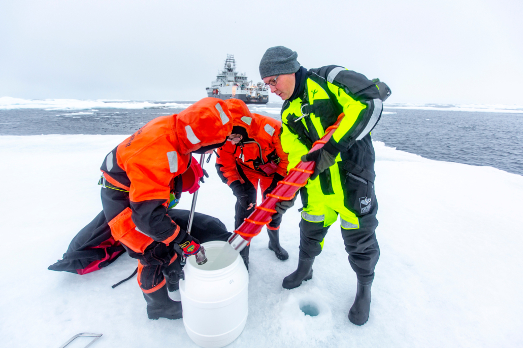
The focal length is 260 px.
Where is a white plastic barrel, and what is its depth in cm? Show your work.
Position in the image: (215, 297)
Edge pixels: (213, 347), (217, 241)
Apparent span = sqrt((217 - 213)^2 + (347 - 241)^2) = 106 px
True span ≈ 56.7 cm
Depth = focal length * true span / apparent span = 260 * 56.7 / 106 = 139.1 cm
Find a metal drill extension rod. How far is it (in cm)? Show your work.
Position in the image: (192, 210)
Edge pixels: (184, 263), (202, 153)
Apparent span = sqrt((202 - 184)^2 + (263 - 153)^2) = 111 px
True span ≈ 80.8 cm
Depth = focal length * true span / apparent span = 260 * 80.8 / 111 = 189.3 cm
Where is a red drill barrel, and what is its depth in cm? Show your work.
Position in the image: (279, 196)
Edge pixels: (233, 248), (344, 114)
Apparent span = sqrt((344 - 233)^2 + (248 - 114)^2) = 174 px
True span ≈ 95.6 cm
Depth = focal length * true span / apparent span = 260 * 95.6 / 174 = 142.9 cm
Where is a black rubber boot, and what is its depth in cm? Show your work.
Position in the image: (361, 304)
Edge pixels: (356, 324), (366, 281)
Apparent span = sqrt((366 - 356)^2 + (324 - 281)^2) = 44 px
True span ≈ 27.4 cm
Depth = focal length * true span / apparent span = 260 * 27.4 / 44 = 161.9 cm
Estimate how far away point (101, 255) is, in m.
1.993
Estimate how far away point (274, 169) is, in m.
2.248
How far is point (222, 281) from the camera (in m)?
1.365
